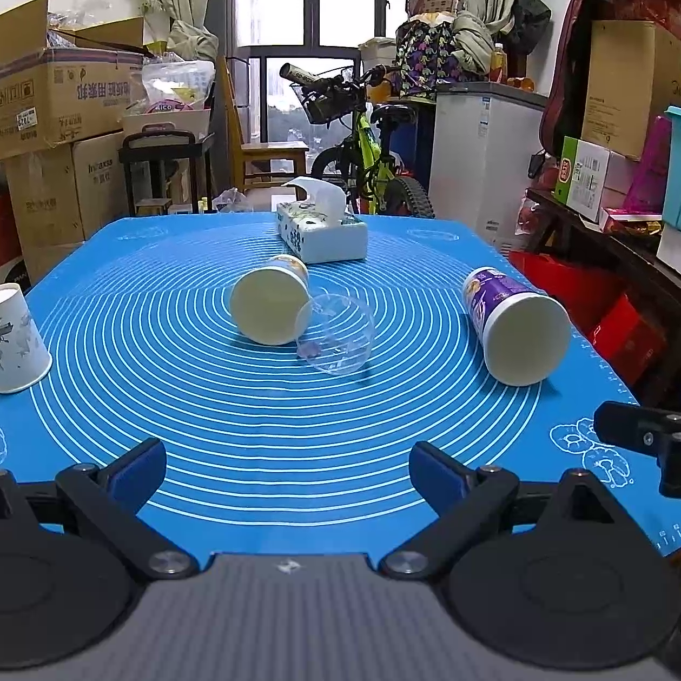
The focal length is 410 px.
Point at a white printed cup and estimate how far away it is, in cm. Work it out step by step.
Pixel: (269, 298)
Endpoints: (230, 299), (309, 299)
Size in the image = 309 - 230 = 79 px
Real size ≈ 6.8 cm
Distance from the camera = focal length * real size / size in the image = 410 * 6.8 / 79 = 35.3 cm
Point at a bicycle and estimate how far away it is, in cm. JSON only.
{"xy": [392, 191], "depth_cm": 98.9}
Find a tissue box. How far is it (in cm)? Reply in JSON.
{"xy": [303, 227], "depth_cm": 49.5}
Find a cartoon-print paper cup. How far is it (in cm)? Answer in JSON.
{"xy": [14, 354], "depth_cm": 28.7}
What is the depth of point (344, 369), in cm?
33.5
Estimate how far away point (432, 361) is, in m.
0.344
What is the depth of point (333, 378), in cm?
32.7
